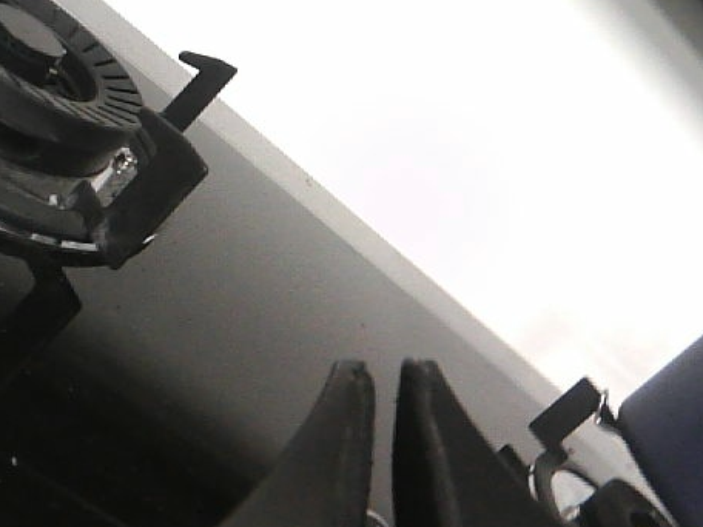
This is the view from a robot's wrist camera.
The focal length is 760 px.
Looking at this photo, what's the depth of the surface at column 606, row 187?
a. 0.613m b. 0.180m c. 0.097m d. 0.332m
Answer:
a
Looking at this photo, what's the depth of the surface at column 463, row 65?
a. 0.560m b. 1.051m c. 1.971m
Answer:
a
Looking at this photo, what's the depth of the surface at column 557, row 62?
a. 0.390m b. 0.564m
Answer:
b
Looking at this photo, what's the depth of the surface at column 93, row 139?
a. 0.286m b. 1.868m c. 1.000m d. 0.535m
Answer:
a
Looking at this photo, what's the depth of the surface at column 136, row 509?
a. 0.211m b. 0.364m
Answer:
a
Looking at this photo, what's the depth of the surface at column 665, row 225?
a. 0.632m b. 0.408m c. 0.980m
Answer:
a
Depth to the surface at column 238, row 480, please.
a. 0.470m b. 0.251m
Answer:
b
